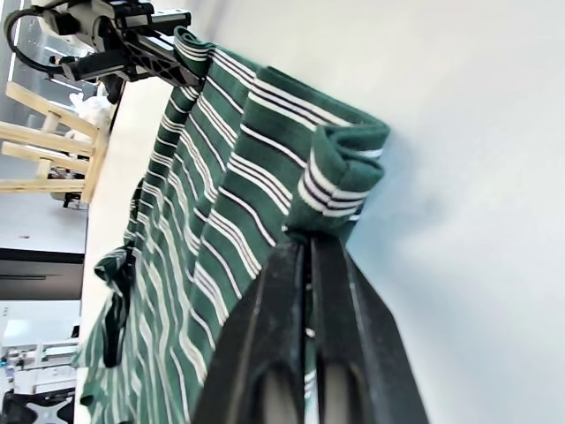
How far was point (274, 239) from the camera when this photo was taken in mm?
124

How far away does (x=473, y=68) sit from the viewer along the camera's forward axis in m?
0.08

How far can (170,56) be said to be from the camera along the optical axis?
214 millimetres

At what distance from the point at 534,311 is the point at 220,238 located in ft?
0.45

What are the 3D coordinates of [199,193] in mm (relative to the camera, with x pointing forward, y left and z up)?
(209, 72, 26)

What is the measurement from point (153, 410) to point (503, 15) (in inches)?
13.03

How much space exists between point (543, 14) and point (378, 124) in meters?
0.05

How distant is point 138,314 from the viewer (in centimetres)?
31.7

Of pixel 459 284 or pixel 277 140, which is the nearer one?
pixel 459 284

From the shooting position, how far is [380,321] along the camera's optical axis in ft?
0.20

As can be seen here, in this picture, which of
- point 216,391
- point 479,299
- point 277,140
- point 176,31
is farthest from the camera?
point 176,31

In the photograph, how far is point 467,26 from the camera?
0.09m

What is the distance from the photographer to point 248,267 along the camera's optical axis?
13.6 centimetres

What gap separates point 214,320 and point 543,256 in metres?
0.15

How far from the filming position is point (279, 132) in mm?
133

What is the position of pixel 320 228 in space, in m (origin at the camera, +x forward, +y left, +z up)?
(0.086, -0.009, -0.001)

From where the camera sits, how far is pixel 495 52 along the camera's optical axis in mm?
81

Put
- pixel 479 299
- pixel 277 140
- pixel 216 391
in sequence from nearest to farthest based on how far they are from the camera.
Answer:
pixel 216 391, pixel 479 299, pixel 277 140

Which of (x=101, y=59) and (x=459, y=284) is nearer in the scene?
(x=459, y=284)

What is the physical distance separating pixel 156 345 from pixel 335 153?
0.26 metres

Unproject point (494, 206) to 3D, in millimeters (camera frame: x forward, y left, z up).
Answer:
(76, -57, 6)

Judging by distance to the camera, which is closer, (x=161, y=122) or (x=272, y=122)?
(x=272, y=122)

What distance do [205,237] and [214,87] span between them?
120 mm
